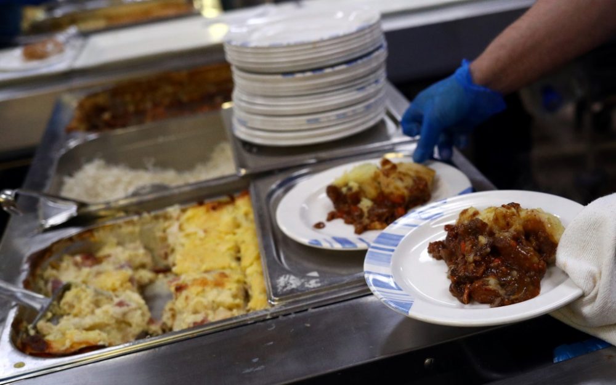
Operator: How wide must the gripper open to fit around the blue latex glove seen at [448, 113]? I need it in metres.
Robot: 0.10
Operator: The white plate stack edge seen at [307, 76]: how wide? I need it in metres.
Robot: 0.25
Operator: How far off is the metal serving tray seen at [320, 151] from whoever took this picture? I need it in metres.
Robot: 1.45
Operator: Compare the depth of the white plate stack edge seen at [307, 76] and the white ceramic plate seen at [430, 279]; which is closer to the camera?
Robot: white ceramic plate
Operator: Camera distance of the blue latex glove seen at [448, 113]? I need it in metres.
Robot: 1.31
